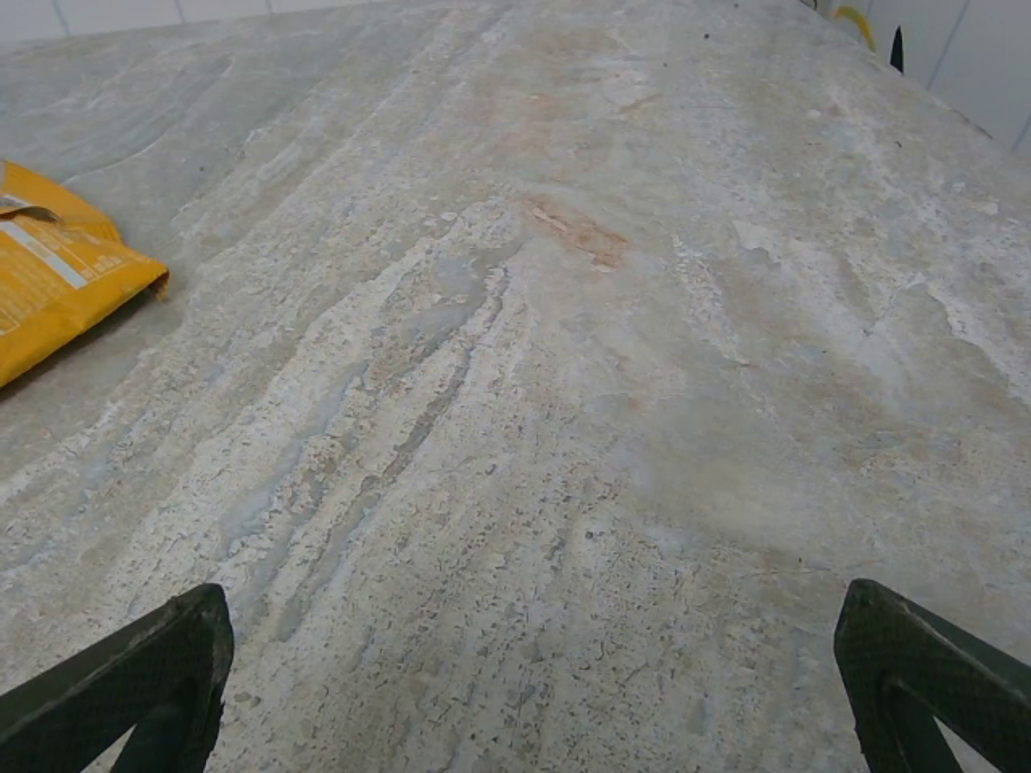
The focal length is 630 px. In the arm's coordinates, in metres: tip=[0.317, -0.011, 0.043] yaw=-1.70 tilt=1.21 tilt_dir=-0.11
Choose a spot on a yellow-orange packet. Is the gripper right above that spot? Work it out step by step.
Yellow-orange packet: at (70, 272)
Going straight down, the gripper lands at: (544, 696)
Offset right in the image ≈ -0.145 m
Offset up in the image ≈ 0.118 m
Image right, in the arm's axes = (cos(yaw), sin(yaw)) = (cos(-1.70), sin(-1.70)) = (-0.129, -0.992)
Image up, in the arm's axes = (-sin(yaw), cos(yaw)) = (0.992, -0.129)
Move = offset right × image right + offset up × image up = -0.145 × (-0.129, -0.992) + 0.118 × (0.992, -0.129) = (0.136, 0.129) m
New position = tip + move = (0.317, -0.011) + (0.136, 0.129) = (0.453, 0.118) m
Distance to move = √(0.136² + 0.129²) = 0.187 m
Lined up (within 0.02 m)? 0.187 ≥ 0.02, so no
